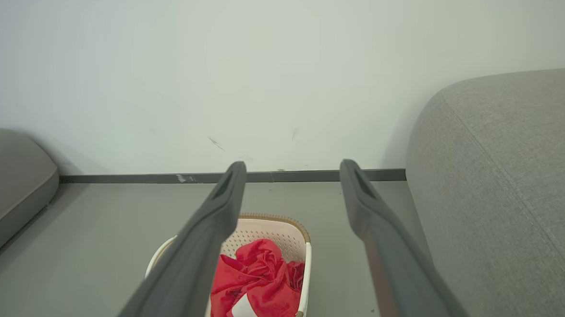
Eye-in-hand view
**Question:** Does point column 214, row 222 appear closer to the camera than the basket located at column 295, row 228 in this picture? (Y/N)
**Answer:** Y.

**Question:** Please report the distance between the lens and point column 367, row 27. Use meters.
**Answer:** 0.45 m.

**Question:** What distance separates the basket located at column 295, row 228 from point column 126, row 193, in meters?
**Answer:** 0.77 m.

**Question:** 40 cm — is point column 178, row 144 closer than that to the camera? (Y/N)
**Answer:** N.

